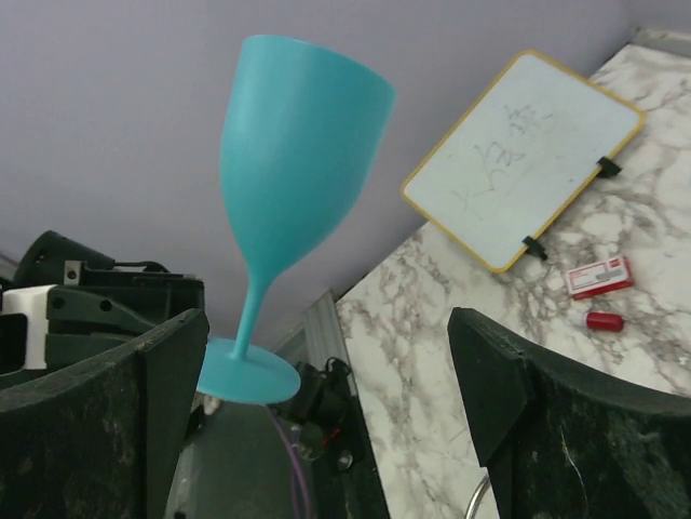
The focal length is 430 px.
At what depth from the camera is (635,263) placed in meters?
0.508

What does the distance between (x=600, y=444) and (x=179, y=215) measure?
0.792 metres

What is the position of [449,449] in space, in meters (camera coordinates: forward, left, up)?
(0.555, -0.134, -0.246)

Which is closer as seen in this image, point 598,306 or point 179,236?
point 598,306

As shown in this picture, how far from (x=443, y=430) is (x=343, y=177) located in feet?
1.577

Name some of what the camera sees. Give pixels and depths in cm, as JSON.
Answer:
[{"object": "red cap", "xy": [604, 320], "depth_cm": 48.2}]

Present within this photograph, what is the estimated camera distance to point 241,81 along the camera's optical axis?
0.195 meters

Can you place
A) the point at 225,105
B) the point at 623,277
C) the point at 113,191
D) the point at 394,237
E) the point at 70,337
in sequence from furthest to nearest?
1. the point at 394,237
2. the point at 113,191
3. the point at 225,105
4. the point at 623,277
5. the point at 70,337

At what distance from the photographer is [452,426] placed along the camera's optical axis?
1.864ft

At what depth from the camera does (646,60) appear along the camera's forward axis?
25.78 inches

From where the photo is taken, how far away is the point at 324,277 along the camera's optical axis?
91.2 centimetres

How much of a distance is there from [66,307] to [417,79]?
0.626 metres

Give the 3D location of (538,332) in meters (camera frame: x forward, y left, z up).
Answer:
(0.551, -0.248, -0.092)

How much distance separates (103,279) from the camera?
31.2cm

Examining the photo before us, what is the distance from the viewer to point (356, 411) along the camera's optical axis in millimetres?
700

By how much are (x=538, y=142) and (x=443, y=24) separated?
24.4cm

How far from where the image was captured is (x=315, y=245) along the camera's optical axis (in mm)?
218
